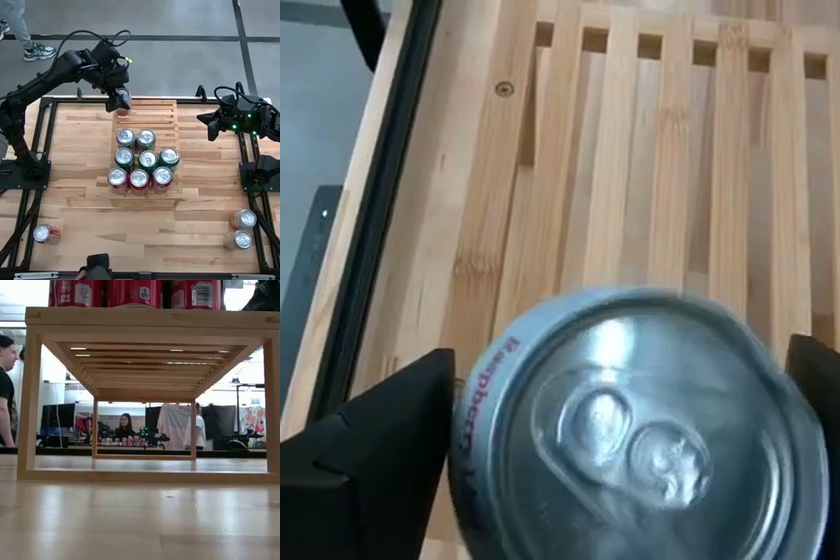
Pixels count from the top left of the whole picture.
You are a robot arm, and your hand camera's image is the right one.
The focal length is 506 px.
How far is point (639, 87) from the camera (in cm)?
23.9
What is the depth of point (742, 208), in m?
0.222
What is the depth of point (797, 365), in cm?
9.6
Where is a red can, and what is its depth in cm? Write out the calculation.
Pixel: (635, 428)
Edge pixels: (457, 424), (817, 424)
Apparent span = 817 - 457 = 360 px
True span: about 6.0 cm
Depth = focal length * true span / apparent span = 506 * 6.0 / 360 = 8.4 cm
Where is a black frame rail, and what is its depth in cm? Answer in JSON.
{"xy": [366, 202], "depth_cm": 39.0}
